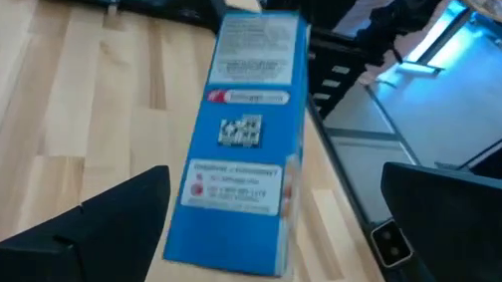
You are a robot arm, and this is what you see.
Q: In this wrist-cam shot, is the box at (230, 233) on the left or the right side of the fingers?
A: left
